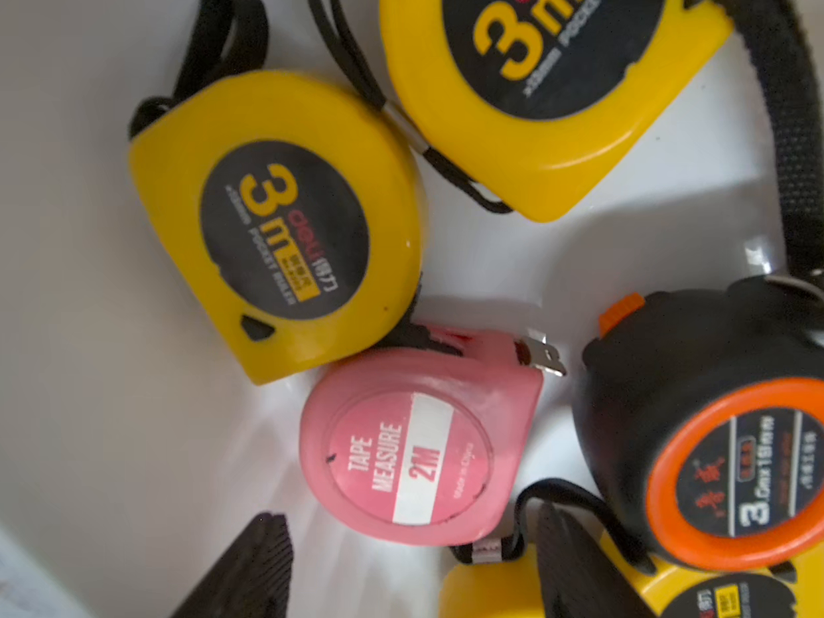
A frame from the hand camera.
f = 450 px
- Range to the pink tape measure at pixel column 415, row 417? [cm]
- ~10.9 cm
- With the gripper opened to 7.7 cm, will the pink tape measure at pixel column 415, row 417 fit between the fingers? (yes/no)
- yes
